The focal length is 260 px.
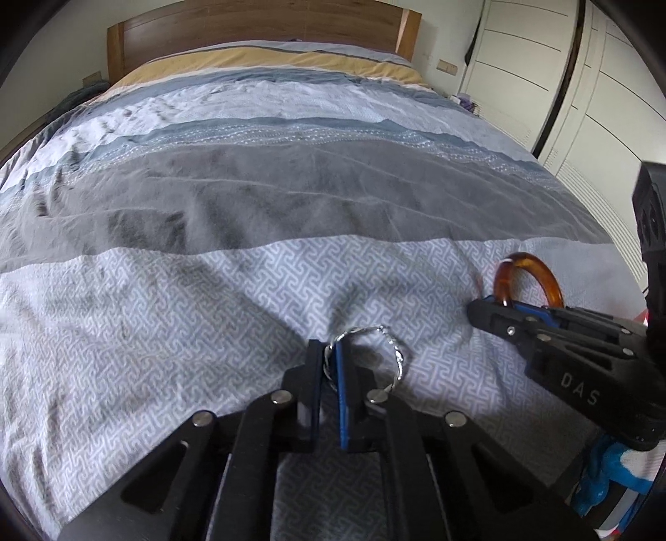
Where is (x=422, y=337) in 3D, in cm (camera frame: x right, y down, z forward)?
(4.4, 2.7, 11.2)

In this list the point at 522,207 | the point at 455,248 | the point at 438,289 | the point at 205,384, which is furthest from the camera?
the point at 522,207

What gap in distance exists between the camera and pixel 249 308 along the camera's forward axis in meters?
0.108

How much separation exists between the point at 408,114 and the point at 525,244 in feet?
1.159

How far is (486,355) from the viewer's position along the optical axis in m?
0.109

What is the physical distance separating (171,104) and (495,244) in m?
0.562

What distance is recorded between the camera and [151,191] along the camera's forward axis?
14.6 cm

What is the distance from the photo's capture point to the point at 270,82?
45.9 centimetres

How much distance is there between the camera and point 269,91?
0.395m

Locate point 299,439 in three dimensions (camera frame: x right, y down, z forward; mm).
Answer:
(-9, 47, 65)

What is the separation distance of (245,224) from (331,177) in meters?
0.082

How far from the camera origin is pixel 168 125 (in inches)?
10.02

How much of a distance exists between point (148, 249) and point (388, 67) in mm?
1257

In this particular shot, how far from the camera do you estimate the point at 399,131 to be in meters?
0.294

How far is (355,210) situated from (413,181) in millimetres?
78

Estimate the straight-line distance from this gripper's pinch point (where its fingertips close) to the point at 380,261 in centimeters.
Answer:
5.3

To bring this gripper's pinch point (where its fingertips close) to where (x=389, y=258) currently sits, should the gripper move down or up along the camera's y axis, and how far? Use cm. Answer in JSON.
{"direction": "up", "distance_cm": 4.7}

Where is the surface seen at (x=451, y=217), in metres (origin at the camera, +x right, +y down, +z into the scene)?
(0.092, -0.048, 0.173)

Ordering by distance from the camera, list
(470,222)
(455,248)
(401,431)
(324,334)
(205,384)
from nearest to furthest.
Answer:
(401,431) < (205,384) < (324,334) < (455,248) < (470,222)

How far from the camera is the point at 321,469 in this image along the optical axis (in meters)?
0.075

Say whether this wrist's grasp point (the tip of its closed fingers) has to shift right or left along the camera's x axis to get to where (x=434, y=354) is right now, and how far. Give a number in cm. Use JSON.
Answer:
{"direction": "right", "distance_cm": 4.9}

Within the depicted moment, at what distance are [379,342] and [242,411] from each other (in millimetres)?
64

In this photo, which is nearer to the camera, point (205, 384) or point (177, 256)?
point (205, 384)

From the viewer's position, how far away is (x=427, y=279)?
134 millimetres

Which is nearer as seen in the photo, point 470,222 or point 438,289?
point 438,289

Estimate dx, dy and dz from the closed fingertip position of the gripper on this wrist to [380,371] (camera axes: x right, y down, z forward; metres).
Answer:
(0.022, 0.004, -0.029)

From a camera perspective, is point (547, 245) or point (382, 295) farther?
point (547, 245)
